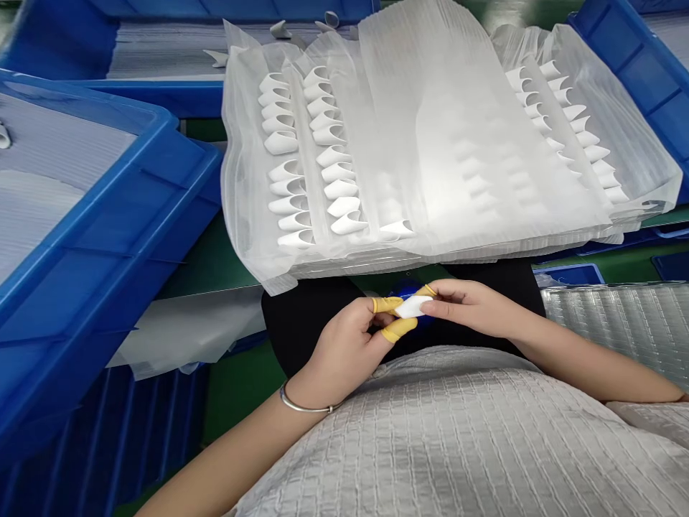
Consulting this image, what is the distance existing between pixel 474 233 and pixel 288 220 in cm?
19.8

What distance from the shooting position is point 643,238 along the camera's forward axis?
394mm

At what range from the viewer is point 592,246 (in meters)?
0.582

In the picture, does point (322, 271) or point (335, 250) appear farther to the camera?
point (322, 271)

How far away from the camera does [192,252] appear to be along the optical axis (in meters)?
0.446

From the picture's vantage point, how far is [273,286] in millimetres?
304

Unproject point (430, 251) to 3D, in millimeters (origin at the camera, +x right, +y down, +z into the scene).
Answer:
(80, -8, 201)

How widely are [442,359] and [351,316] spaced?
7.40 inches

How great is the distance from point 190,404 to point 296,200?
1.350m

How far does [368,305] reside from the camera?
0.703 feet

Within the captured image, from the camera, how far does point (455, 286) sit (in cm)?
21.7

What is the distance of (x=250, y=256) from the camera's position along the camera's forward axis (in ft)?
0.840

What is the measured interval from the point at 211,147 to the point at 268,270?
269 millimetres

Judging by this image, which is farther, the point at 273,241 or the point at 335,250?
the point at 273,241

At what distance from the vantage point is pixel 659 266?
29.17 inches

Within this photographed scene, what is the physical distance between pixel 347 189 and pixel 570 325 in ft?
2.021

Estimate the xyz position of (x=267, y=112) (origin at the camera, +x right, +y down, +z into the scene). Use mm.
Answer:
(-86, -237, 322)

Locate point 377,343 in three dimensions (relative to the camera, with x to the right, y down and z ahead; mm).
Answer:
(32, 107, 216)

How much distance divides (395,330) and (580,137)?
15.09 inches

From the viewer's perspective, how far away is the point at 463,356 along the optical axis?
0.933ft
